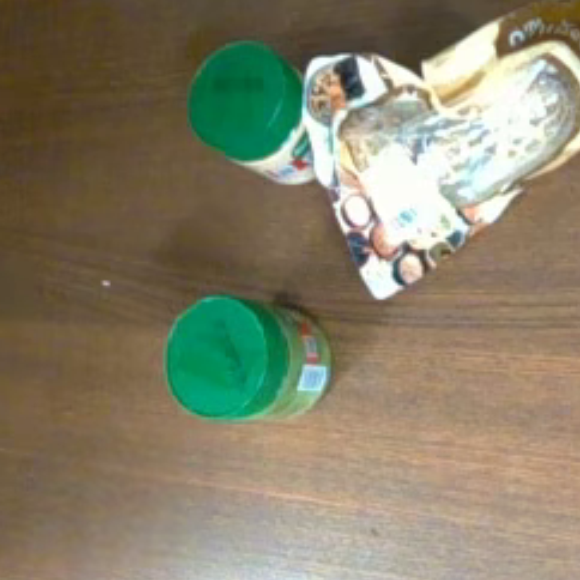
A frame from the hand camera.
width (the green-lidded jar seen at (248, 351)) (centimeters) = 6.3
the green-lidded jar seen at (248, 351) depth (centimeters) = 41.1
